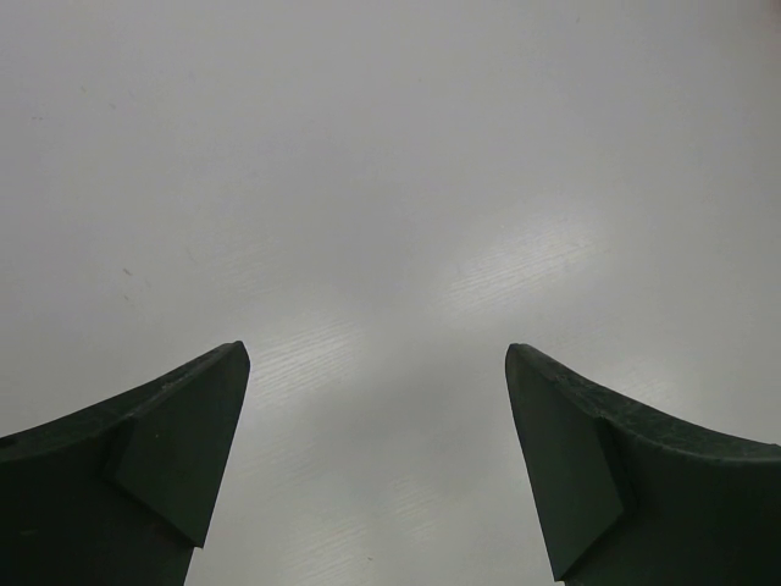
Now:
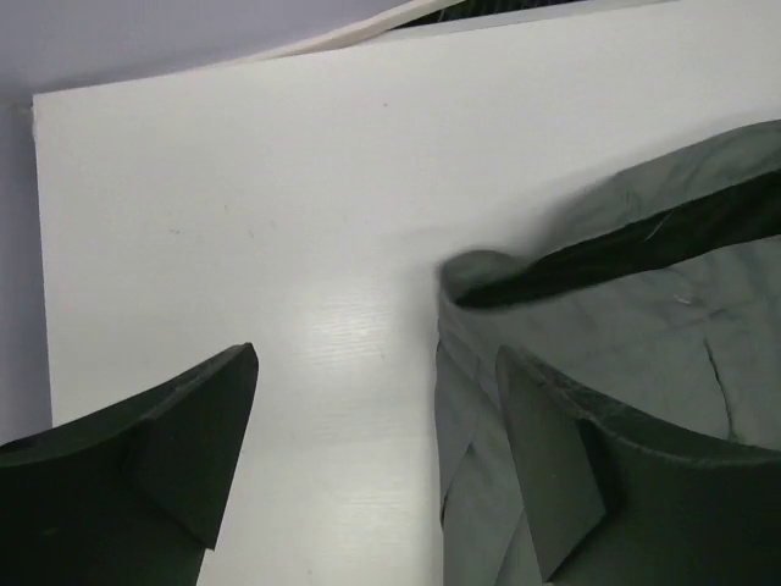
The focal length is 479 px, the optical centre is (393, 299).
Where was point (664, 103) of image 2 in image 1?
out of view
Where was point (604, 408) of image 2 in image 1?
on the gripper
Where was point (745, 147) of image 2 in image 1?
out of view
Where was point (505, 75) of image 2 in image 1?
out of view
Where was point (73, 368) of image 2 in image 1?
out of view
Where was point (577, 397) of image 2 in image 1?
on the gripper
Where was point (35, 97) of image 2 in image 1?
out of view
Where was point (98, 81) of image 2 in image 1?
out of view
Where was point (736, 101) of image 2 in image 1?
out of view
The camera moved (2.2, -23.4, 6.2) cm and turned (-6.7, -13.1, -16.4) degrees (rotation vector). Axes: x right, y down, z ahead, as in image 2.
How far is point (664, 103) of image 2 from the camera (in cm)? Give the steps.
Same point in image 1: out of view, so can't triangulate
Depth by eye ≈ 36.0 cm
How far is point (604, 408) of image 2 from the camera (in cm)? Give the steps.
Same point in image 1: it moves with the camera, so can't triangulate
Depth by eye ≈ 9.1 cm
